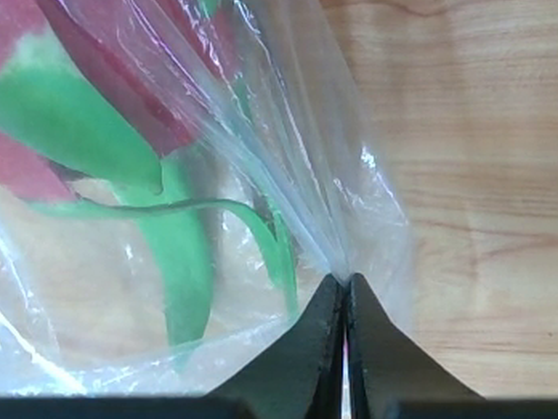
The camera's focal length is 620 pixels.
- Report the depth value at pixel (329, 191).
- 0.174 meters.
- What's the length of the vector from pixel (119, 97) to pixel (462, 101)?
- ~0.105 meters
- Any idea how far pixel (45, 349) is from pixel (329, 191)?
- It comes to 0.160 meters.
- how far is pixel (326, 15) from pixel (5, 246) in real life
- They're about 0.163 meters apart.
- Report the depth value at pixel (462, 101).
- 0.156 meters, roughly.
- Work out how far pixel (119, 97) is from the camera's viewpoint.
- It's about 0.198 meters away.
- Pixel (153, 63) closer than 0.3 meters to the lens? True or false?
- true
